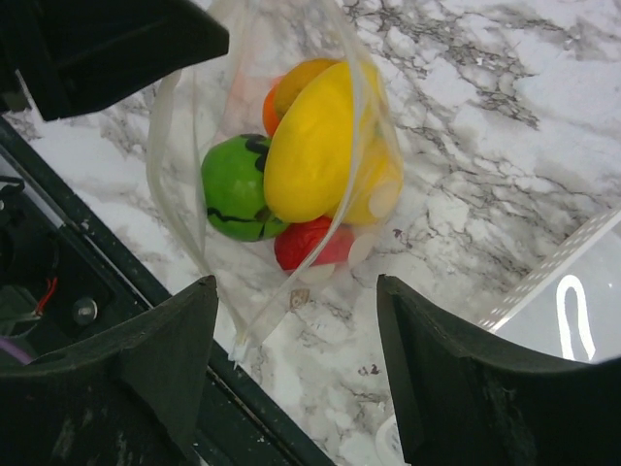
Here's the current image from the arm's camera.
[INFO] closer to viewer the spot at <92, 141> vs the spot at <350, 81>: The spot at <350, 81>.
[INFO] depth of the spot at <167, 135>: 17 inches.
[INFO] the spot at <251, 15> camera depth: 17 inches.
